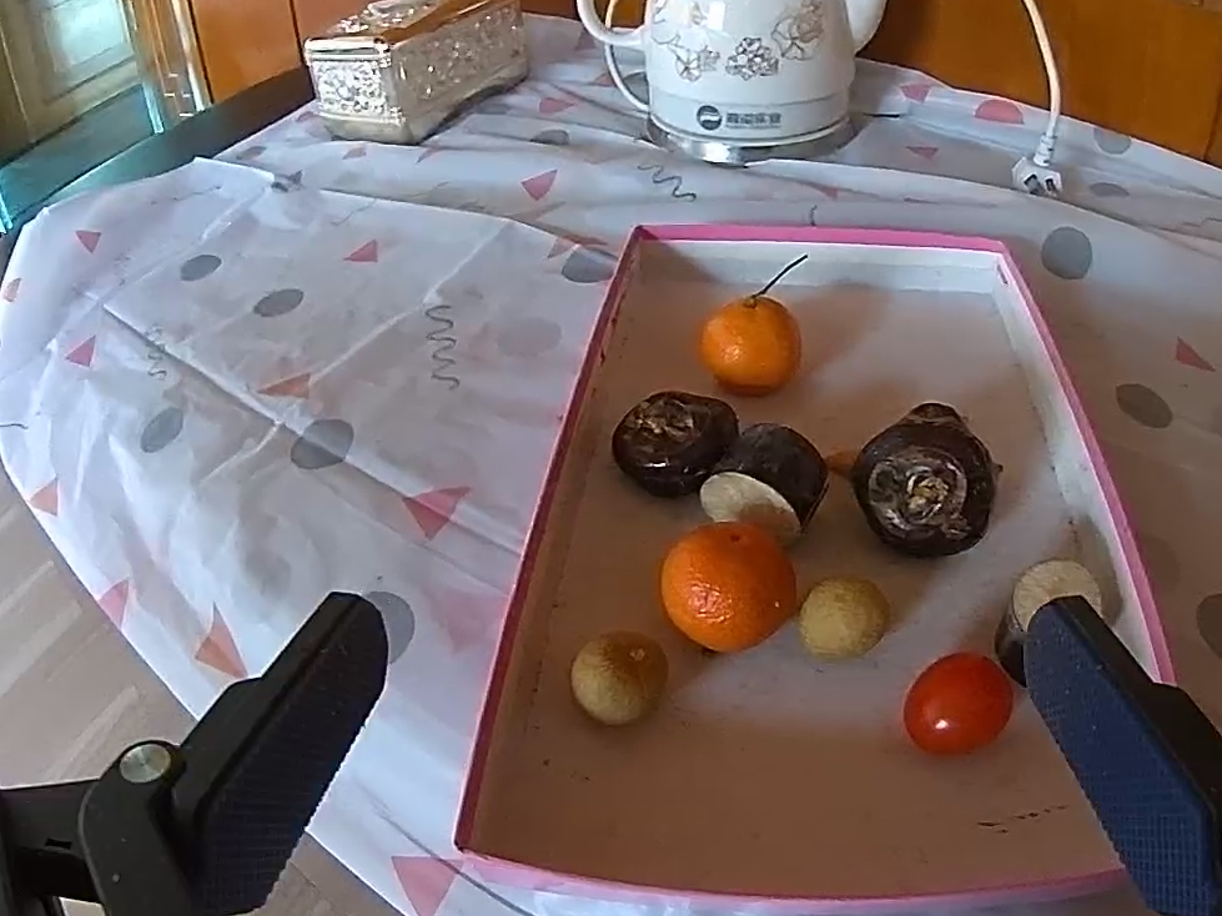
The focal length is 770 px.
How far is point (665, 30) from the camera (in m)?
0.48
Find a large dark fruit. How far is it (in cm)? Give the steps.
Position in the image: (672, 441)
Endpoints: (636, 484), (704, 396)
Apparent size = √((704 - 636)² + (484 - 396)²) = 111 px
True size ≈ 4.0 cm
Depth = focal length · true size / apparent size = 770 · 4.0 / 111 = 27.7 cm
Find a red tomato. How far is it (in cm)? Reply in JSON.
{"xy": [962, 700], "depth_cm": 18.4}
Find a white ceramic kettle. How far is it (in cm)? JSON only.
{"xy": [755, 24], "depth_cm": 45.0}
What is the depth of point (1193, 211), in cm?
45.3
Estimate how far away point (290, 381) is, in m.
0.33
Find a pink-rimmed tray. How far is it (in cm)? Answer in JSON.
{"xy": [775, 779], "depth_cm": 19.0}
